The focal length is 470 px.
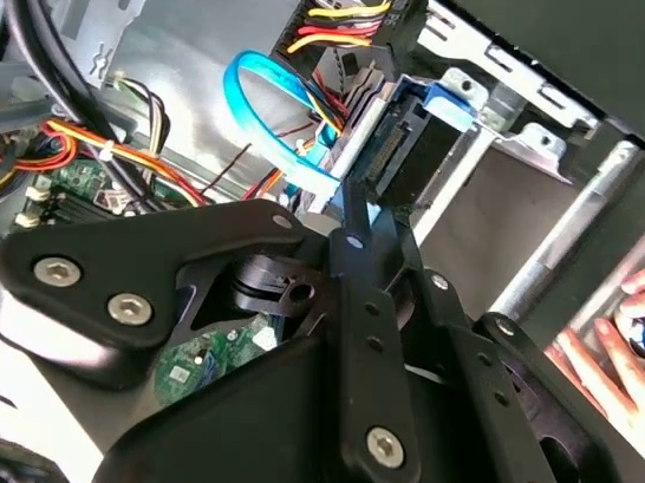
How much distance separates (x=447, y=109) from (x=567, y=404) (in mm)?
99

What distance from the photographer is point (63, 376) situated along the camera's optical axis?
0.067 meters

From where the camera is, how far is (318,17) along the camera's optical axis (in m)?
0.151

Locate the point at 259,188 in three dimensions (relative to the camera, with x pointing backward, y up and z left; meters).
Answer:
(-0.258, 0.029, 0.035)

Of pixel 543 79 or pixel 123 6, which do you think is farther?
pixel 123 6

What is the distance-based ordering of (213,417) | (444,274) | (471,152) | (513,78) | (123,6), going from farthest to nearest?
1. (444,274)
2. (123,6)
3. (471,152)
4. (513,78)
5. (213,417)

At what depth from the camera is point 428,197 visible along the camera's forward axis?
177mm

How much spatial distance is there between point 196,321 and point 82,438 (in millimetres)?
40

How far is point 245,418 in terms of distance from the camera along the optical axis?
66 mm

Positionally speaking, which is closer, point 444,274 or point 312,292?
point 312,292

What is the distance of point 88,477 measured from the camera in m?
0.063

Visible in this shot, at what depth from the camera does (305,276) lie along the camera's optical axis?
11.1cm

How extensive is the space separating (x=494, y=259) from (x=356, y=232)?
0.432 feet

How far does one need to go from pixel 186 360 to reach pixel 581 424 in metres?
0.316

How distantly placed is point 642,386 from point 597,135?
1.007 feet

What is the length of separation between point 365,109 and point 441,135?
30 mm

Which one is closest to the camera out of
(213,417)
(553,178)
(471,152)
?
(213,417)

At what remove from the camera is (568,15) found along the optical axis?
0.447 feet

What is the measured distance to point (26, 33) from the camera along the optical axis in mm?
179

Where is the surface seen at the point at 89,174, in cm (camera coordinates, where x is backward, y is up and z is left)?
(-30.7, 4.4, 15.2)

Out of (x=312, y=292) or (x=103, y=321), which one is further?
(x=312, y=292)

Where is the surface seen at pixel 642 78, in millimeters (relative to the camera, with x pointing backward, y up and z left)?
(-143, 51, -100)

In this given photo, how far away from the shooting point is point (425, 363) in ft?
0.336
